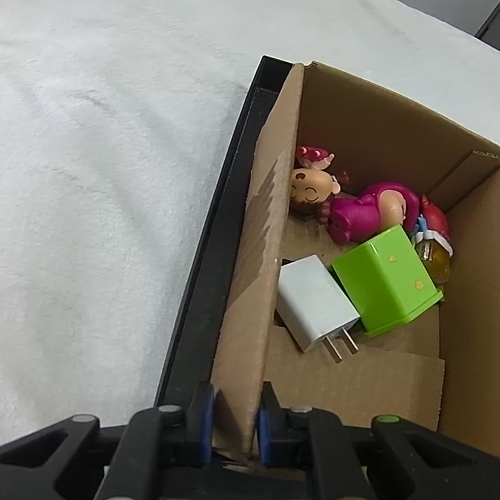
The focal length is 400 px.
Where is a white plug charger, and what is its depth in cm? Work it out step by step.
Pixel: (315, 309)
Edges: (287, 329), (344, 292)
Span in the image = sqrt((344 - 287)^2 + (329 - 292)^2) = 68 px
Real span ≈ 3.6 cm
Depth = focal length * real span / span in the image = 400 * 3.6 / 68 = 21.2 cm
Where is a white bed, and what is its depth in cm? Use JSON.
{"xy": [0, 182], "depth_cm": 22.3}
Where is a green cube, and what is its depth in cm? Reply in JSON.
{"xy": [389, 277], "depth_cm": 19.1}
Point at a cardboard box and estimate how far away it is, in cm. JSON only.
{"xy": [491, 315], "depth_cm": 19.5}
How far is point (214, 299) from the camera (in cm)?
22.0
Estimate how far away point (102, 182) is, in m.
0.235
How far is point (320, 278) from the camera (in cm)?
20.6
